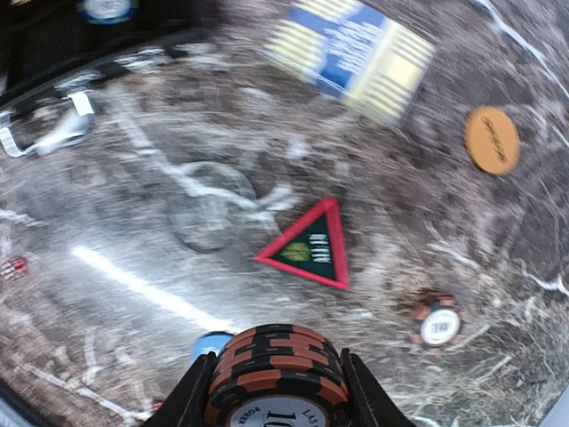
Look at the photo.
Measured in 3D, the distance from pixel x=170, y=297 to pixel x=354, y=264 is 5.2 inches.
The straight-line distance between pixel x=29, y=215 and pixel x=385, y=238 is 11.6 inches.
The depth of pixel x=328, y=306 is 7.9 inches.
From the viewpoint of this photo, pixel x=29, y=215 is 8.3 inches away.
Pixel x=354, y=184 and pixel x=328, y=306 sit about 3.3 inches from each other.
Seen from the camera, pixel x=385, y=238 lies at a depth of 7.7 inches.
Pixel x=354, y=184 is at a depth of 7.6 inches.
